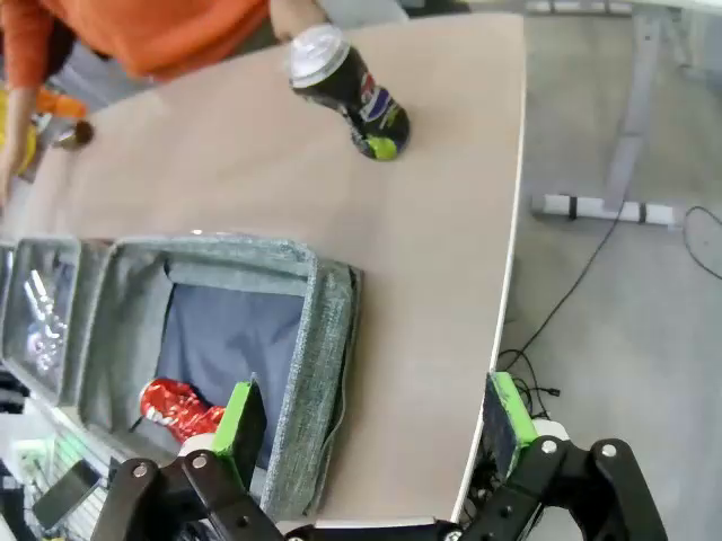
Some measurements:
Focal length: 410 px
### I want to know how far the spot at pixel column 183, row 298 is from the camera. Answer in centimetres. No need to be exact. Don't use digits.
Forty-three centimetres.

### the depth at the spot at pixel column 663, row 202, in centimetres? No need to be exact. Don't use digits.
One hundred six centimetres.

### In the actual world, the spot at pixel column 193, row 170 is how far from the spot at pixel column 631, row 282, in centimetres? No need to be exact. Don't use digits.
One hundred eighteen centimetres.

### quick q: the spot at pixel column 521, row 255 farther from cam than the spot at pixel column 475, row 287? True or false?
True.

### need distance the spot at pixel column 475, row 287 to the spot at pixel column 663, row 202
Answer in centimetres. No need to be exact. Don't use digits.
One hundred nineteen centimetres.

### Quick one: depth of the spot at pixel column 631, row 282, in centimetres? No need to be exact. Don't use digits.
One hundred five centimetres.

### For this image, determine the depth of the spot at pixel column 193, row 170. Answer in centimetres. No need to be exact. Don't use digits.
Fifty centimetres.

### From this vantage point, how far off is the spot at pixel column 667, row 432, in centimetres? No need to be exact. Don't use digits.
Eighty-eight centimetres.

